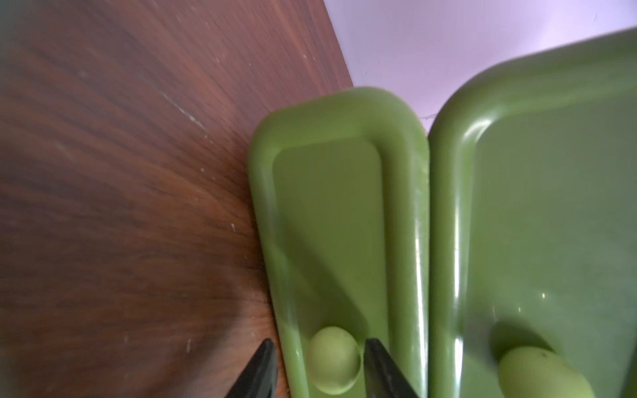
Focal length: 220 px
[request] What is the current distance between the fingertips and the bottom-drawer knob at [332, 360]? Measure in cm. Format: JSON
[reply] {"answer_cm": 0.9}
